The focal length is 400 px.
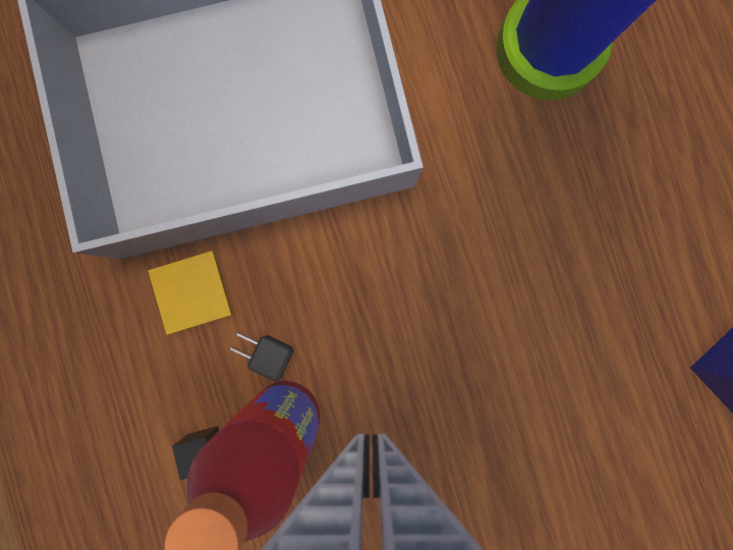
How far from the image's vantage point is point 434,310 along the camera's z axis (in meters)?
0.34

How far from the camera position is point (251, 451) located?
205mm

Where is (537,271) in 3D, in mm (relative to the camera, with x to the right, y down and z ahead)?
(143, -3, 336)

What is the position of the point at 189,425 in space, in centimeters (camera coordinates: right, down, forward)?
(-14.7, 12.5, 33.2)

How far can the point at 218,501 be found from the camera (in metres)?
0.17

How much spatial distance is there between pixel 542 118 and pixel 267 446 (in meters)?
0.33

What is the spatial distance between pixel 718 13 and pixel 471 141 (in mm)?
240

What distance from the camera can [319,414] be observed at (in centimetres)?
32.6

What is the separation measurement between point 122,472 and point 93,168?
24.9 cm

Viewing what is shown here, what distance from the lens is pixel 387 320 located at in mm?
334

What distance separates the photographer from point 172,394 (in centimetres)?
33.3

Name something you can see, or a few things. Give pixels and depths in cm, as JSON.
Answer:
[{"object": "bottle", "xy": [247, 472], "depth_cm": 19.5}, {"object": "bin", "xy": [214, 114], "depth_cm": 33.8}, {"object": "charger", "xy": [267, 356], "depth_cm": 31.8}, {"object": "cube", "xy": [190, 449], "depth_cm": 30.5}, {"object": "tile", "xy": [190, 292], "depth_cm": 32.9}]

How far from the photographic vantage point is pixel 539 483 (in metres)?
0.33

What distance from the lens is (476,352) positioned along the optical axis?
33.3 cm

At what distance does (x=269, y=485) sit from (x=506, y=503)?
8.87 inches
